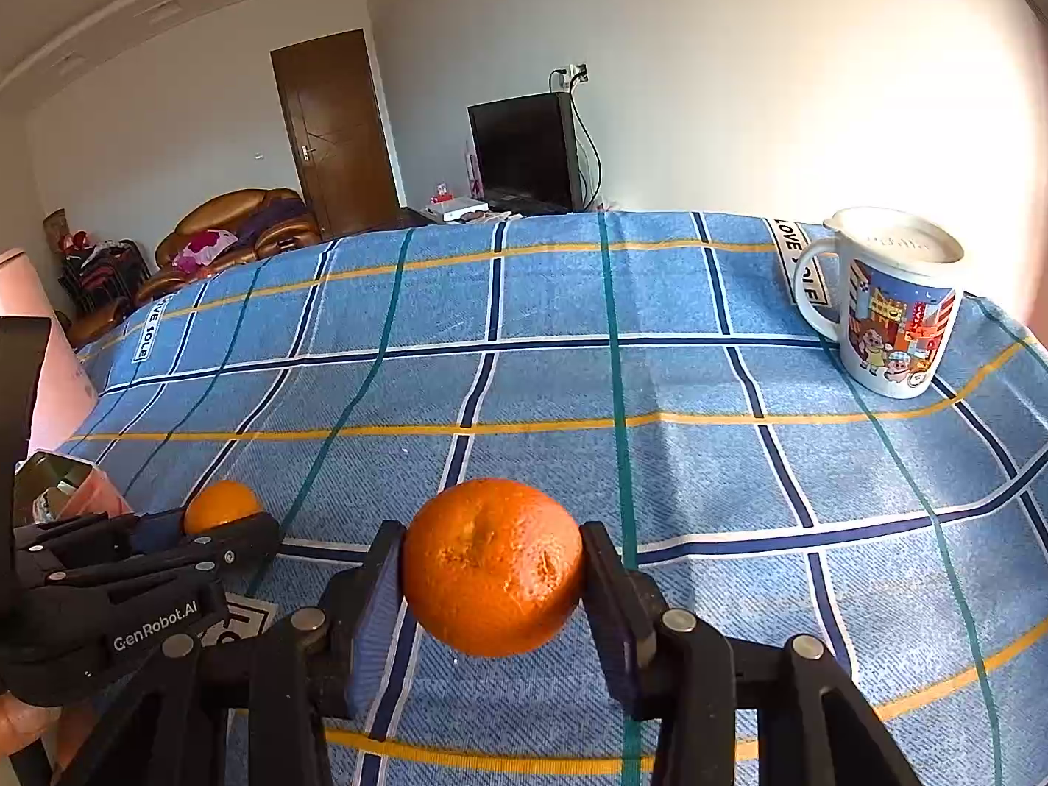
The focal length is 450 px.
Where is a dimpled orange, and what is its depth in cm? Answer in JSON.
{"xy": [493, 566], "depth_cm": 9.3}
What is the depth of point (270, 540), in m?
0.18
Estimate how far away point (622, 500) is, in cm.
18.0
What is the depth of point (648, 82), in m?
1.02
